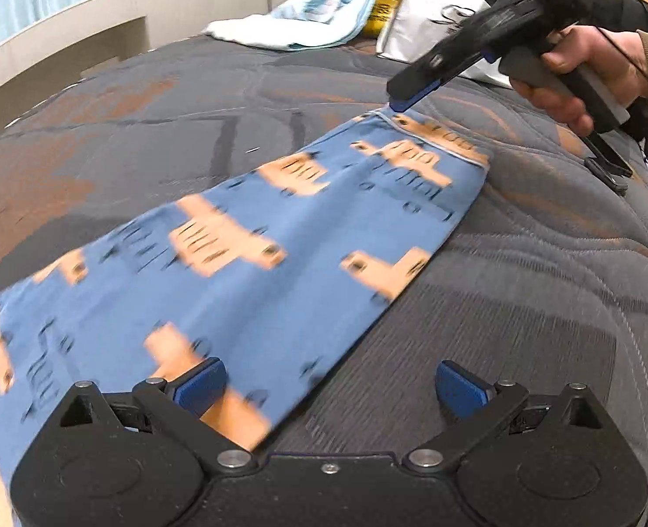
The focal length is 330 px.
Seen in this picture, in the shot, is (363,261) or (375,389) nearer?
(375,389)

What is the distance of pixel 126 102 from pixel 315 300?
1.857 feet

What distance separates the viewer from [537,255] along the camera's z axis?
21.6 cm

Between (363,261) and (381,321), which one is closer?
(381,321)

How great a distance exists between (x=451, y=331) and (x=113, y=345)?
19.3cm

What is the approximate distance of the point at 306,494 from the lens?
4.7 centimetres

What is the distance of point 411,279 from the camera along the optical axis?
0.617 feet

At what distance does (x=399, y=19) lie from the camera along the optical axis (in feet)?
1.770

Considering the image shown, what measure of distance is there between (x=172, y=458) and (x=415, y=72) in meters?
0.237

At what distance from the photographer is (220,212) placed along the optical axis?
22.4cm

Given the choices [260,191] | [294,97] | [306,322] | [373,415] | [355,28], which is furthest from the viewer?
[355,28]

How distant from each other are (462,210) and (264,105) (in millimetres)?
297

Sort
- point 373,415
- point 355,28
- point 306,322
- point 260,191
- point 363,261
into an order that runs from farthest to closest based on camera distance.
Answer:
1. point 355,28
2. point 260,191
3. point 363,261
4. point 306,322
5. point 373,415

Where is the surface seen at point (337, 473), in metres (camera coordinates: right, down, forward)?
(0.002, 0.040, 0.052)

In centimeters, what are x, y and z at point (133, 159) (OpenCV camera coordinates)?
(-21.7, -12.2, 31.1)

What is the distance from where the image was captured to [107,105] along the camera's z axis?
474 millimetres

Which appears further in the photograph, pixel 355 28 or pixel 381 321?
pixel 355 28

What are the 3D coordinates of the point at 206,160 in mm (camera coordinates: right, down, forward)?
(-116, -102, 296)

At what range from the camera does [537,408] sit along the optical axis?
0.074 metres

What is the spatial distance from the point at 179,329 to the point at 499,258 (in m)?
0.213

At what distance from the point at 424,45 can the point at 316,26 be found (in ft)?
1.210

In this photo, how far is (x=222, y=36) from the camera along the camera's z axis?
2.623 ft

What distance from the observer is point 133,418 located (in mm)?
75
